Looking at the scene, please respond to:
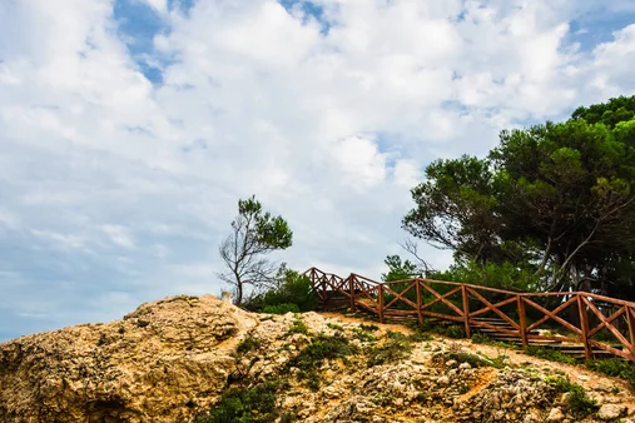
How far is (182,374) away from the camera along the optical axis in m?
11.0

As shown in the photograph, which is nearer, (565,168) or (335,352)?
(335,352)

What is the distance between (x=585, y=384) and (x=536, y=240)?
12.1 m

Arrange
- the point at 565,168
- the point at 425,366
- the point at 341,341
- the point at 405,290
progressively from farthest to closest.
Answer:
the point at 565,168 > the point at 405,290 > the point at 341,341 > the point at 425,366

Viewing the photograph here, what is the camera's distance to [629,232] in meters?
18.8

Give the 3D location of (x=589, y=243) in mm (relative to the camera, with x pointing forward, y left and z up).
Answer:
(19577, -10346, -1213)

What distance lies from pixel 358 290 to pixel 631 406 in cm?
1064

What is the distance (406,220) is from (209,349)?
45.0ft

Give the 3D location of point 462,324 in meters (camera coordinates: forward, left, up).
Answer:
(13.13, -3.70, -2.88)

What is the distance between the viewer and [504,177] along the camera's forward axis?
1944 cm

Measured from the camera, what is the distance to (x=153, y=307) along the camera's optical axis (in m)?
13.2

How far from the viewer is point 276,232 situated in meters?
23.3

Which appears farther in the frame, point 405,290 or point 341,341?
point 405,290

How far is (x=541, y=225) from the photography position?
19866mm

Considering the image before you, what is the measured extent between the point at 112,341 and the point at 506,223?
15561mm

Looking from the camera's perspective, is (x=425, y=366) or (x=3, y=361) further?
(x=3, y=361)

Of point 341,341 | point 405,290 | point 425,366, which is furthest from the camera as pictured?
point 405,290

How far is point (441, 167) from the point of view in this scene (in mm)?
22163

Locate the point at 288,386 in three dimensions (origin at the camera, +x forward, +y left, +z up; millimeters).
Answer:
(10535, 587, -3558)

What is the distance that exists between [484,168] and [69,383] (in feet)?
57.6

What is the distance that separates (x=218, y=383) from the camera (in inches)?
437

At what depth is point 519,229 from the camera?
2090 cm

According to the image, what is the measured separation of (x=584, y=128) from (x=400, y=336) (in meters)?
11.6
